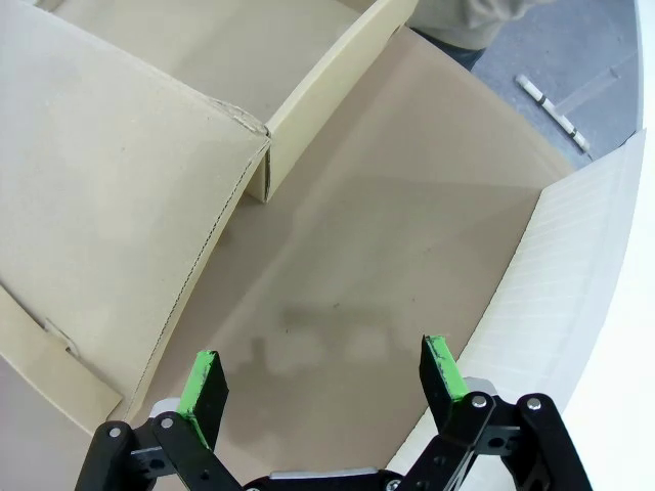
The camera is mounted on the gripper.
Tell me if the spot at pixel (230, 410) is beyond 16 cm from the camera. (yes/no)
yes

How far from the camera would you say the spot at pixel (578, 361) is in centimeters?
12 cm

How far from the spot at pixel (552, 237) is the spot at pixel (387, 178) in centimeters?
12 cm

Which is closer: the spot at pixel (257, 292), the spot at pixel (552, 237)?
the spot at pixel (552, 237)

